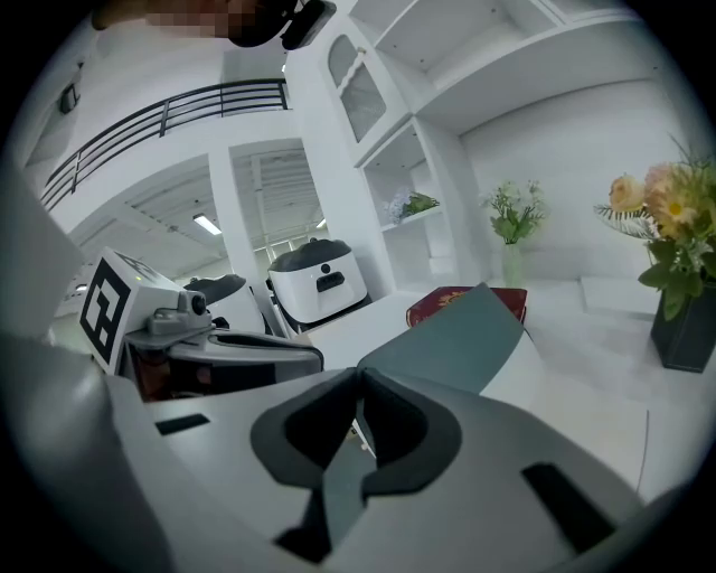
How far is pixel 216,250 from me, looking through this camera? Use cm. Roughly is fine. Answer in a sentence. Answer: It's about 427 centimeters away.
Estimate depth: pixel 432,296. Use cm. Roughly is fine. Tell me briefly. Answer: Estimated at 41 centimeters.
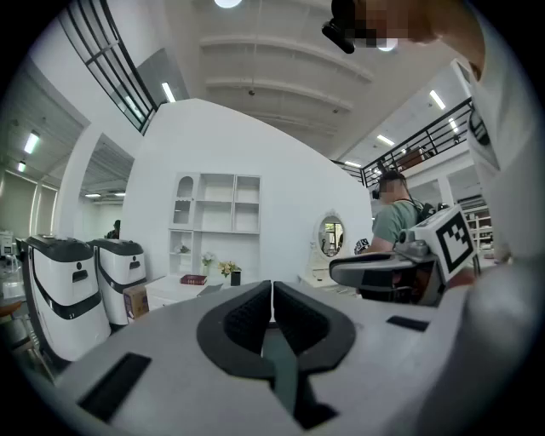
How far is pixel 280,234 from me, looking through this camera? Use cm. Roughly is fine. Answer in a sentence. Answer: It's about 159 centimeters away.
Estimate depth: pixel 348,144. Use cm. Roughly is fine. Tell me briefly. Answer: Estimated at 452 centimeters.
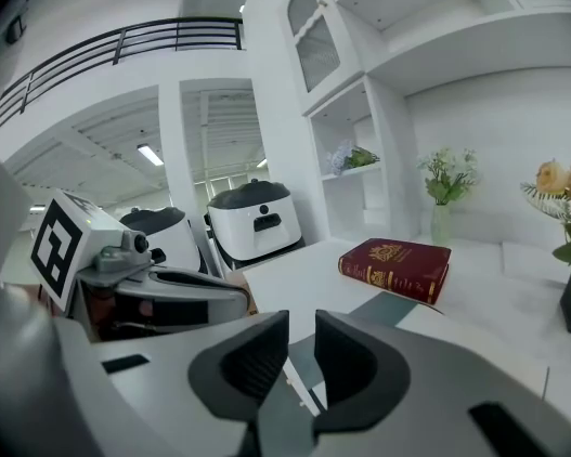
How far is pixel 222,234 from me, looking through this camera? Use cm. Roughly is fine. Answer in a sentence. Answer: It's about 94 centimeters away.
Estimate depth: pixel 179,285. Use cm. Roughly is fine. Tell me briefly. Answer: Estimated at 12 centimeters.
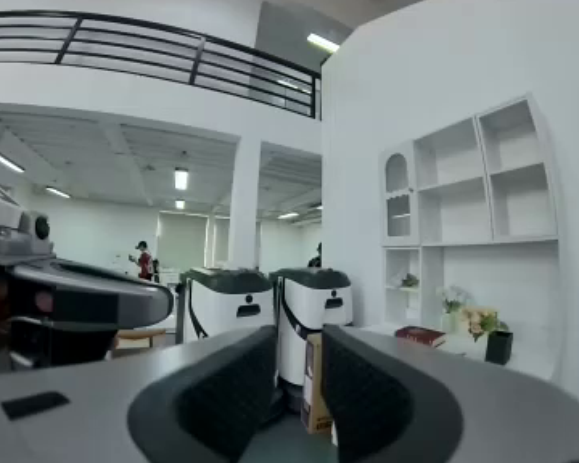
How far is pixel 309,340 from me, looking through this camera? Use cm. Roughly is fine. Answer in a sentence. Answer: It's about 151 centimeters away.
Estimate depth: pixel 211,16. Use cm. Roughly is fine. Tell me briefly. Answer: Estimated at 258 centimeters.
